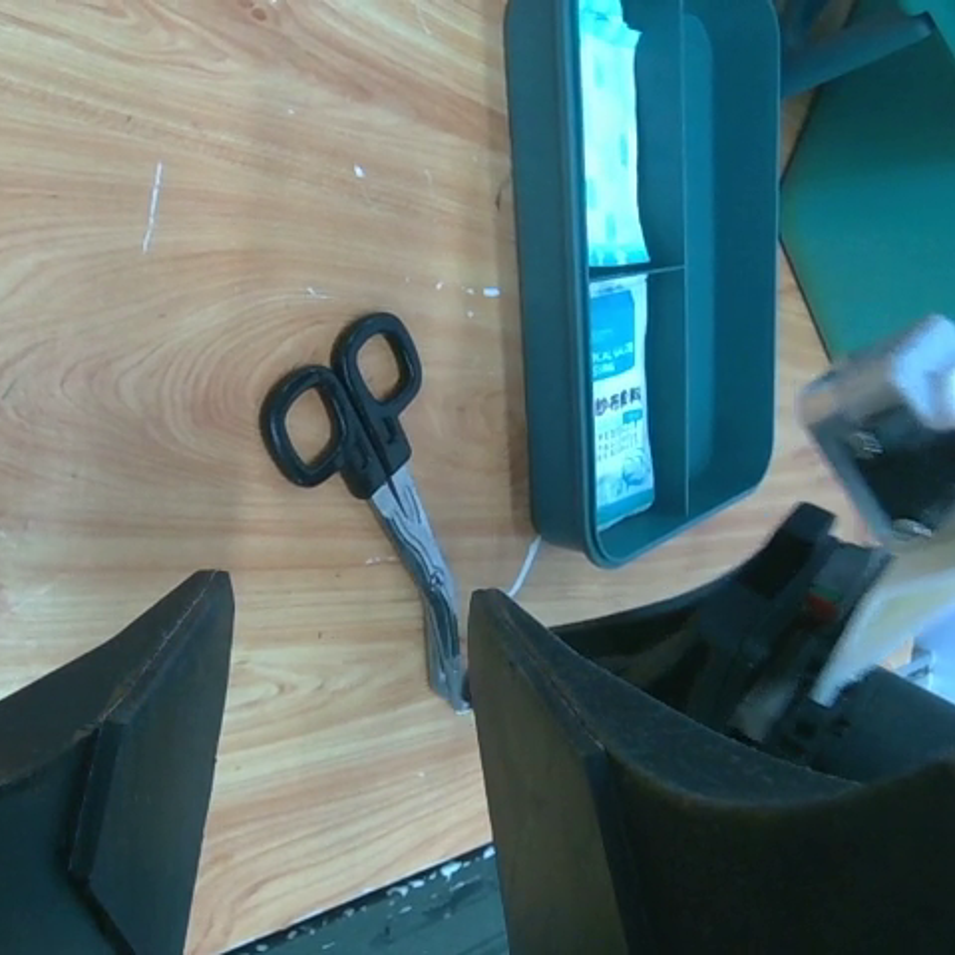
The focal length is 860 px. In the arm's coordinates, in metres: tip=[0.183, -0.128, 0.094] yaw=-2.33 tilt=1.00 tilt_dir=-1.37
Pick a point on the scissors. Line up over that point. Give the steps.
Scissors: pixel (367, 452)
Where the gripper would land: (111, 525)
Offset right in the image: about 0.082 m
Offset up in the image: about 0.016 m
Image right, in the arm's axes = (cos(yaw), sin(yaw)) = (cos(-2.33), sin(-2.33)) = (-0.688, -0.725)
Image up, in the arm's axes = (-sin(yaw), cos(yaw)) = (0.725, -0.688)
Move = offset right * image right + offset up * image up = 0.082 * (-0.688, -0.725) + 0.016 * (0.725, -0.688) = (-0.045, -0.070) m
New position = tip + move = (0.183, -0.128) + (-0.045, -0.070) = (0.138, -0.198) m
Length of the move = sqrt((-0.045)^2 + (-0.070)^2) = 0.083 m
Lined up before the move (within 0.02 m)? 0.083 >= 0.02, so no
